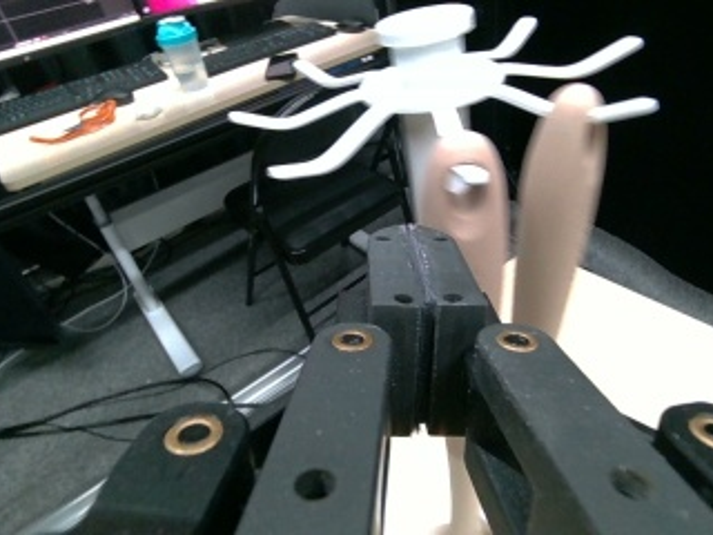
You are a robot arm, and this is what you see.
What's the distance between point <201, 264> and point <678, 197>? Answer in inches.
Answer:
64.6 in
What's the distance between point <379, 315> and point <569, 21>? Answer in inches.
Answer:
57.1 in
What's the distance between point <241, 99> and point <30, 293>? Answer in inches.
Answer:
33.9 in
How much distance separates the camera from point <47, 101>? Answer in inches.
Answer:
49.8 in
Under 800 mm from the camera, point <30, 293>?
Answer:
no
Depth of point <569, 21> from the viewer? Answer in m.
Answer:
1.250 m
